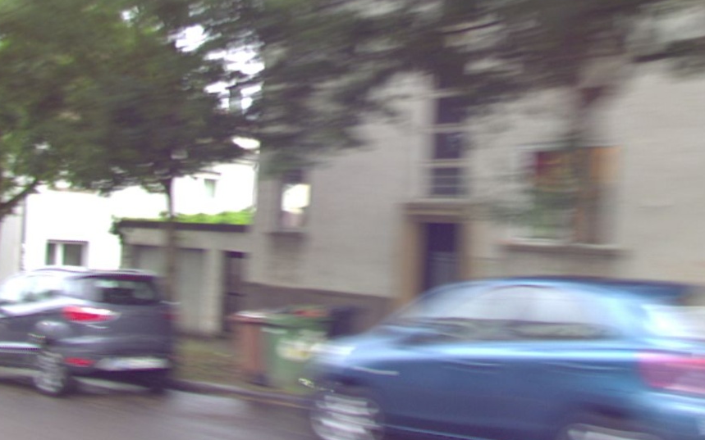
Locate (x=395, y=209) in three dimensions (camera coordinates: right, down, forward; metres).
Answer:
(0.79, -0.19, 14.82)

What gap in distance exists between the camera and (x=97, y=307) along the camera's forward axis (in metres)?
10.2

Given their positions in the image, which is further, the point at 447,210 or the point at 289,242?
the point at 289,242

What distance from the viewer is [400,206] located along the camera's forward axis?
1473 centimetres

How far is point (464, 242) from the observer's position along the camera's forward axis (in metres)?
14.1

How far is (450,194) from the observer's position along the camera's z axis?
16147mm

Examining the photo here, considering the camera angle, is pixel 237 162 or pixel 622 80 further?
pixel 237 162

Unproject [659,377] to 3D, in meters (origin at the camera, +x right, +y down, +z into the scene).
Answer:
(1.95, 0.97, 5.13)

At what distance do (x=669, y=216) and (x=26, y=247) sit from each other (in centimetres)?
1984

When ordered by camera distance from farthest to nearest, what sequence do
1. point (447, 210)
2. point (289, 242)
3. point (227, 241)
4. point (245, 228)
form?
point (245, 228), point (227, 241), point (289, 242), point (447, 210)

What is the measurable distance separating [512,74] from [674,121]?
365cm

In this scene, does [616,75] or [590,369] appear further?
[616,75]

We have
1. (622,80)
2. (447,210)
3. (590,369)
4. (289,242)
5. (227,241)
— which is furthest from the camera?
(227,241)

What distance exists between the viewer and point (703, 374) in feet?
16.7

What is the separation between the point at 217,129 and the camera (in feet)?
40.6

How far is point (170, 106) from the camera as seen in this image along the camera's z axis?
14.0 m

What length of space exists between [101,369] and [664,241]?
7.77 meters

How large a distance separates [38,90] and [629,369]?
1247cm

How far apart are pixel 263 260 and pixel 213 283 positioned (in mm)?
1804

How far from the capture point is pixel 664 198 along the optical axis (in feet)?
37.8

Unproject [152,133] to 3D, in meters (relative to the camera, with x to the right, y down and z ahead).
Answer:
(-3.23, -1.36, 13.39)

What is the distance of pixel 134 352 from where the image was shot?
34.7ft

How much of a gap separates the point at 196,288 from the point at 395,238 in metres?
6.30
